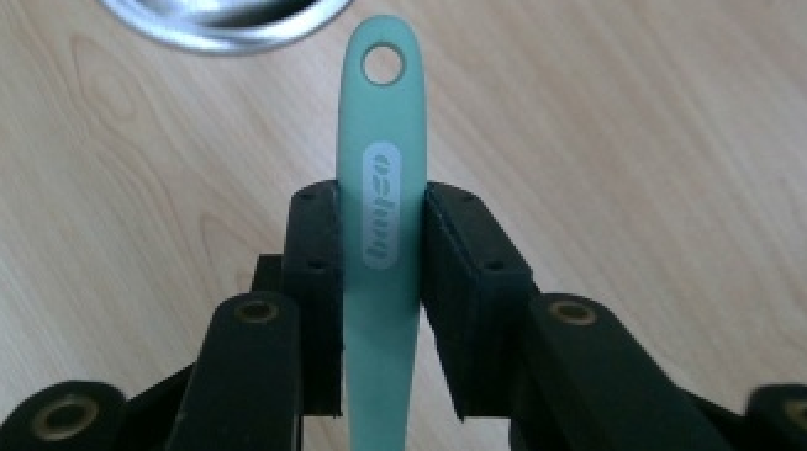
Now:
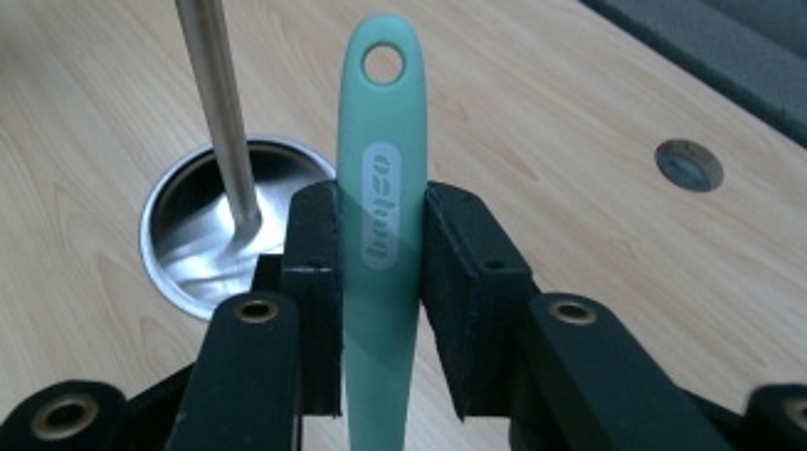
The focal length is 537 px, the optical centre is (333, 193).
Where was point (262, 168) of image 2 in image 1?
out of view
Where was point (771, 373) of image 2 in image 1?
out of view
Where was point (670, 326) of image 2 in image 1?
[792, 97]
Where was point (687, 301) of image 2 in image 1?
out of view
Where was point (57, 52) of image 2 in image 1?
out of view
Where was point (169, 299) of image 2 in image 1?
[111, 10]
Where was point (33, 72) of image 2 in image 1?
out of view
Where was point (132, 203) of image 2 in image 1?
out of view
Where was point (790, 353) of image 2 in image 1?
out of view
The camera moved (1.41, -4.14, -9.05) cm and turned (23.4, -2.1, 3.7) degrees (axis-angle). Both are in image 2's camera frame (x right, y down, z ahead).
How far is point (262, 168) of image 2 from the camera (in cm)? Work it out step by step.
In image 1: out of view, so can't triangulate
Estimated depth ≈ 39.0 cm
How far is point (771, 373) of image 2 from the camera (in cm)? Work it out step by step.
In image 1: out of view, so can't triangulate
Estimated depth ≈ 31.7 cm
